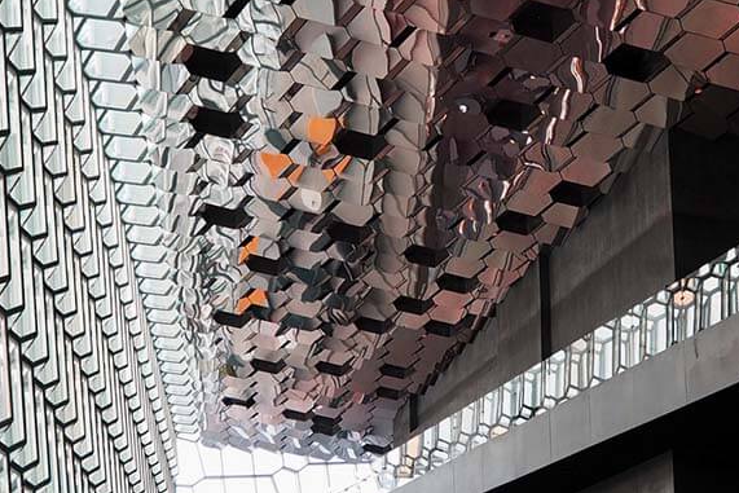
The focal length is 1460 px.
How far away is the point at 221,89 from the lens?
2487cm

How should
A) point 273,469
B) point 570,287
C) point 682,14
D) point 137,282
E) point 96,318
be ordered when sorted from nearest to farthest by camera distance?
point 682,14, point 570,287, point 96,318, point 137,282, point 273,469

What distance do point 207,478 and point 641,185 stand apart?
45.7 metres

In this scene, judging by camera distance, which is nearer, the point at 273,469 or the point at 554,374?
the point at 554,374

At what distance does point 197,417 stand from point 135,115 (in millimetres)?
31861

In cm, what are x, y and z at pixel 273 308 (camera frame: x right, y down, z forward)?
(-234, 153, 3624)

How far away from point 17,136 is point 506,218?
958 centimetres

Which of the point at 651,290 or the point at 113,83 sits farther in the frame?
the point at 113,83

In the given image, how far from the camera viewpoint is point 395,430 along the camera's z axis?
48.8m

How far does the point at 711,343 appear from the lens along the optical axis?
19.7 meters

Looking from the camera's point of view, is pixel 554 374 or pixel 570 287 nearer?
pixel 554 374

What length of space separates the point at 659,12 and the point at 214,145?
381 inches

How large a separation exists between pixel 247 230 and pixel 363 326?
21.3ft

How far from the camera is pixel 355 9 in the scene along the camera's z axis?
69.5 ft

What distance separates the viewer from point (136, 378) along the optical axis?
151 ft

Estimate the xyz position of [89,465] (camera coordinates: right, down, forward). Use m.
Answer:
(-6.64, 5.23, 35.53)

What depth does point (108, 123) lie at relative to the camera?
3326 cm

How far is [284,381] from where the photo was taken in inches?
1713

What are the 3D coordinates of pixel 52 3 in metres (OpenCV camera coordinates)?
(-5.58, -4.30, 26.44)

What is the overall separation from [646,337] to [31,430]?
1147cm

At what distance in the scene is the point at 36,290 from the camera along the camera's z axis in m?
27.1

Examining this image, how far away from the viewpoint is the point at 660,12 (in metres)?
20.7

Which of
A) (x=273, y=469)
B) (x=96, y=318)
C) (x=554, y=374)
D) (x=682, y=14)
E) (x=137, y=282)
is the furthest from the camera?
(x=273, y=469)
